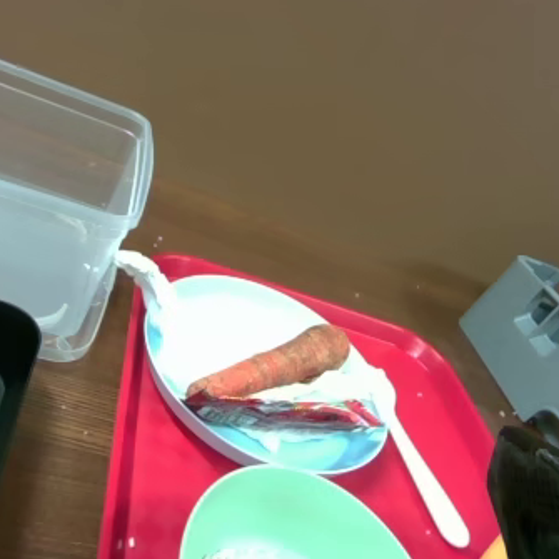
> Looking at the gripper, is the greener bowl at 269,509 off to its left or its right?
right
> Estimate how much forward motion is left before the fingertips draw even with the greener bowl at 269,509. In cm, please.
11.6 cm
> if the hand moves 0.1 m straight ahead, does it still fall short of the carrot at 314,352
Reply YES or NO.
YES
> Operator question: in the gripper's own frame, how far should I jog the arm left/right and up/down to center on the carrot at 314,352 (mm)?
right: 58 mm, down: 148 mm
